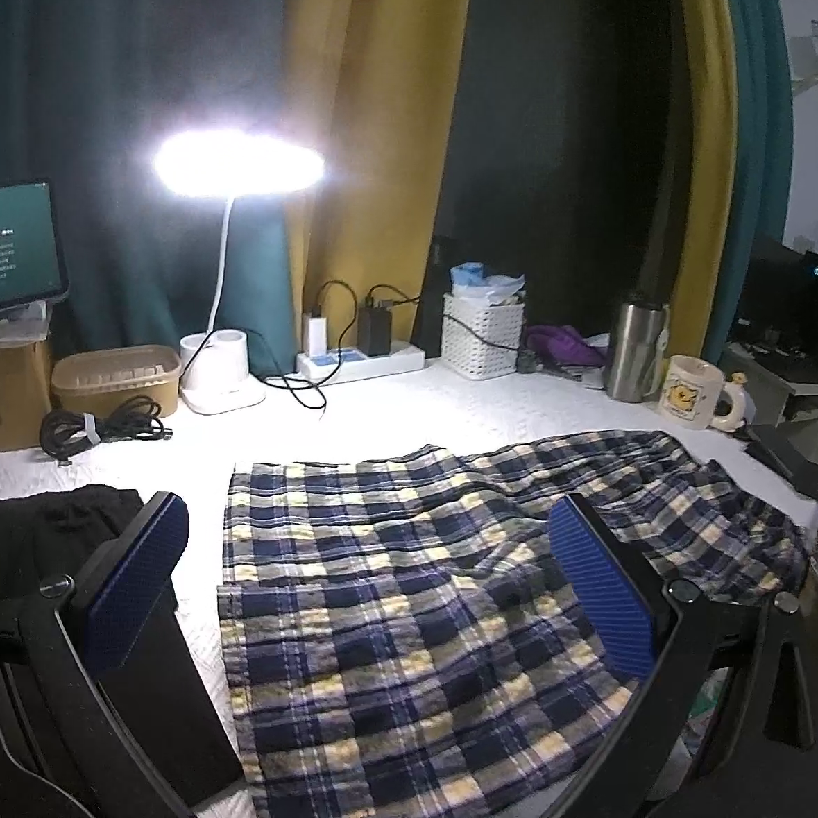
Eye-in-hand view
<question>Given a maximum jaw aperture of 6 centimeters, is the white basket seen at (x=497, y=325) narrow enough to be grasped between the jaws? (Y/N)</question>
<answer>N</answer>
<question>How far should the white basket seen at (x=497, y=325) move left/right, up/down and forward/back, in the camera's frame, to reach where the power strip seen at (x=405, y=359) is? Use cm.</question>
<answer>Left by 13.4 centimeters, down by 4.9 centimeters and forward by 3.8 centimeters</answer>
